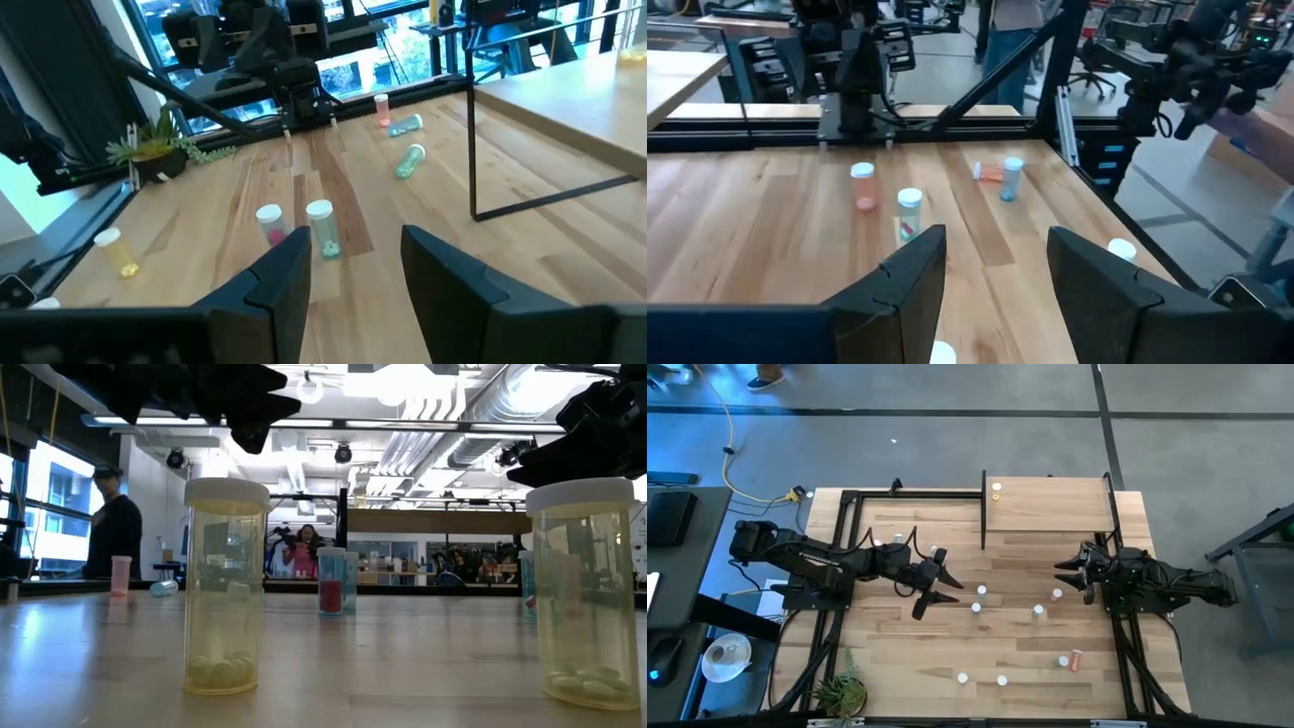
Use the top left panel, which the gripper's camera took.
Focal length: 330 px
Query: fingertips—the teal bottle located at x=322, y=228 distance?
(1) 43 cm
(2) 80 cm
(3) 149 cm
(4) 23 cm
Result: (4) 23 cm
